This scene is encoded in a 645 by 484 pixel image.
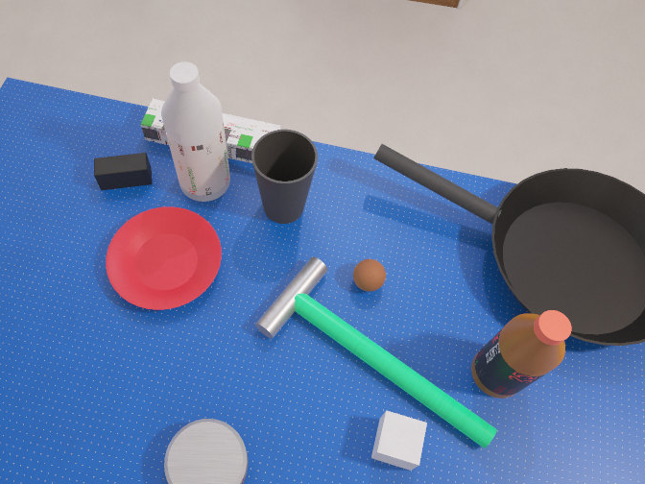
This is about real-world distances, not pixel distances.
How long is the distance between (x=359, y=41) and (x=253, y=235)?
1466 mm

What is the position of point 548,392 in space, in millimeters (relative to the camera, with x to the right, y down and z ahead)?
(260, 173, 695)

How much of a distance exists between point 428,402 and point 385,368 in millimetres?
59

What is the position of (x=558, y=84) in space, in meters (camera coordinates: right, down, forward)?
(0.780, -0.521, 2.004)

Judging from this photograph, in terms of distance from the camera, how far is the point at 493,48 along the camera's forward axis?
2065 millimetres

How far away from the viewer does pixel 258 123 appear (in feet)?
2.635

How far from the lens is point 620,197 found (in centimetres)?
79.2

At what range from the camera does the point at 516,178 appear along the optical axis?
1817mm

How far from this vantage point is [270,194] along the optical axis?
70.2 centimetres

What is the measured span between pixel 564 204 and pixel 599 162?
119.1cm

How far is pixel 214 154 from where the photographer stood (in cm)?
70.4

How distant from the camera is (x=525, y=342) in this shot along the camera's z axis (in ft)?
1.901

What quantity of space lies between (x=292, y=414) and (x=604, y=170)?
5.065ft

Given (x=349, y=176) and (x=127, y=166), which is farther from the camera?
(x=349, y=176)

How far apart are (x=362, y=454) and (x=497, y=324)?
0.230 meters

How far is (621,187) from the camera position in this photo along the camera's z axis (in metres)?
0.787

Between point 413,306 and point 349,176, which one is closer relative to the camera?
point 413,306

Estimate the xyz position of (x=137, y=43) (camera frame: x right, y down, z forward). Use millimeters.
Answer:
(-630, -675, 1977)

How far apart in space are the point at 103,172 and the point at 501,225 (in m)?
0.516

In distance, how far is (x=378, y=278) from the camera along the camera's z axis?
709 mm
